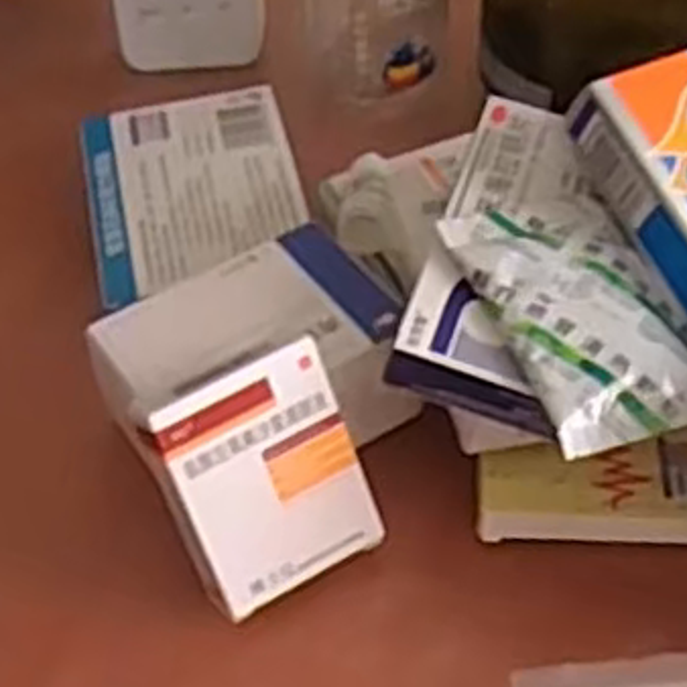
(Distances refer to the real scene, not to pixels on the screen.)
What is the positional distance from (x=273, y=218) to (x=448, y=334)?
0.499 ft

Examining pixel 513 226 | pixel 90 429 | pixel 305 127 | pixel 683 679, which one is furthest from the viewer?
pixel 305 127

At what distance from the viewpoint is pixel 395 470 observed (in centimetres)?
45.9

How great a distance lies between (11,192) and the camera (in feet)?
1.947

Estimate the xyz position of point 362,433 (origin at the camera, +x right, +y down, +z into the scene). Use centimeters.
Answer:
(0.7, 3.3, 45.4)

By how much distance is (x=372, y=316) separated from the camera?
17.80 inches

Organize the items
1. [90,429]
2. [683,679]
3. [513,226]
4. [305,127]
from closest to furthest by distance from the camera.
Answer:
[683,679] → [513,226] → [90,429] → [305,127]

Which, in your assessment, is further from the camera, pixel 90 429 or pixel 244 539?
pixel 90 429

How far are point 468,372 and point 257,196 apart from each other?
179mm

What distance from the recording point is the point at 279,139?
57.3cm

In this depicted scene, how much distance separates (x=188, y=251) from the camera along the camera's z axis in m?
0.524

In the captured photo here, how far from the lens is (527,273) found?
41.6cm

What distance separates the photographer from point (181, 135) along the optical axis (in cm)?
57.8

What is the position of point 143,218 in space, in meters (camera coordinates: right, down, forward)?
(-0.086, -0.054, 0.541)

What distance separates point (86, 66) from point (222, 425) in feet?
1.057

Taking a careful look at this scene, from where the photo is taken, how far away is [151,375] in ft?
1.414

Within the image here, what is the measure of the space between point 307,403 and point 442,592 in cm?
8.3

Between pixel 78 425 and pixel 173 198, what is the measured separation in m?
0.120

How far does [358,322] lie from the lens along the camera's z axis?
44.9 cm

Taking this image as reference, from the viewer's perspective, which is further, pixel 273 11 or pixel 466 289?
pixel 273 11

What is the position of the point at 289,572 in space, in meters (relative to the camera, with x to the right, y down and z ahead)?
(-0.018, 0.078, 0.419)

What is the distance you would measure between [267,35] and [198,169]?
134 millimetres

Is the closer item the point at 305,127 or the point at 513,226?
the point at 513,226
